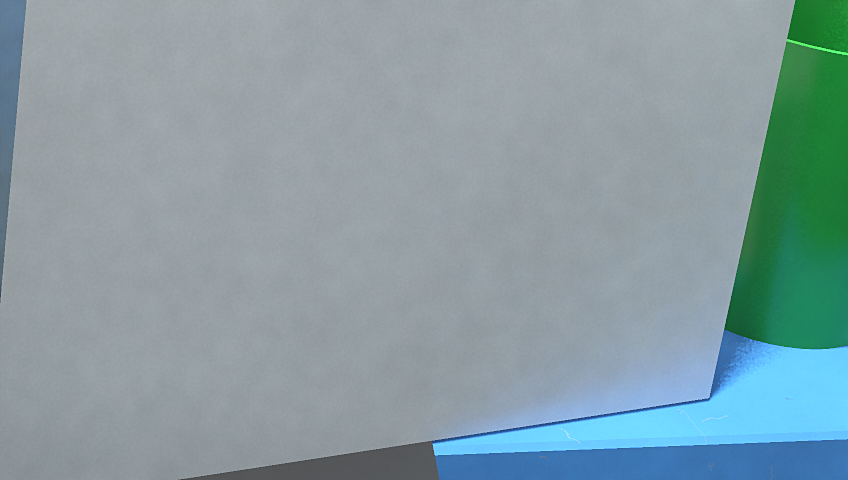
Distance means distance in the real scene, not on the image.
point (526, 307) to point (352, 139) dist ... 8.8 cm
point (734, 381) z distance from camera ... 70.4 cm
point (526, 307) distance to camera ... 62.7 cm
est. distance point (734, 381) to point (131, 46) ... 26.7 cm
depth to point (131, 46) ... 52.3 cm
point (173, 295) z distance from camera ... 55.7 cm
sensor-to-point (106, 438) distance ... 56.3 cm
range point (94, 78) to point (106, 438) ... 10.0 cm
